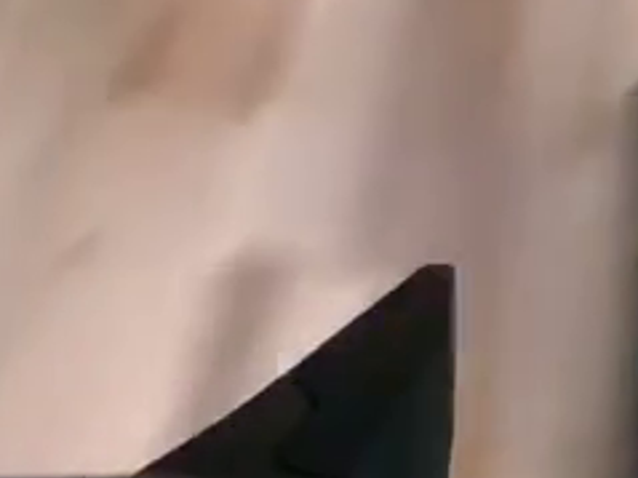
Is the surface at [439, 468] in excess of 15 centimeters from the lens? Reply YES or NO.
NO.
